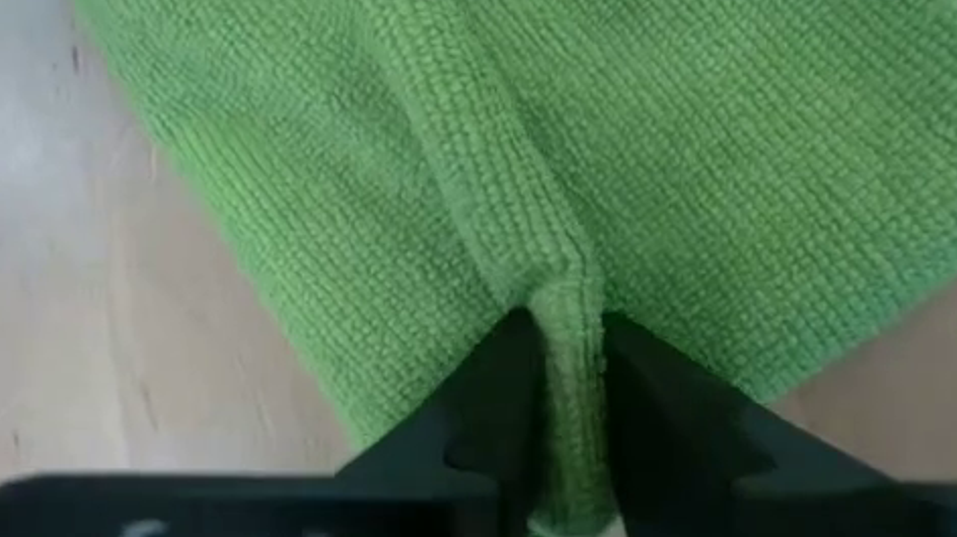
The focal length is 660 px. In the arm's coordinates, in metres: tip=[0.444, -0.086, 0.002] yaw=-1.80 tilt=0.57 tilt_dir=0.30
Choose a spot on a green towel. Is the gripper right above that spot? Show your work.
Green towel: pixel (562, 298)
Going straight down, the gripper lands at: (558, 361)
Error right in the picture: about 0.003 m
Error up in the picture: about 0.010 m
Picture right, in the arm's axes = (cos(yaw), sin(yaw)) = (cos(-1.80), sin(-1.80)) = (-0.227, -0.974)
Picture up, in the arm's axes = (-sin(yaw), cos(yaw)) = (0.974, -0.227)
Move = error right * picture right + error up * picture up = 0.003 * (-0.227, -0.974) + 0.010 * (0.974, -0.227) = (0.009, -0.005) m
Target = tip + move = (0.444, -0.086) + (0.009, -0.005) = (0.453, -0.091) m
Length of the move = sqrt(0.009^2 + (-0.005)^2) = 0.010 m
Lined up (within 0.02 m)? 0.010 < 0.02, so yes
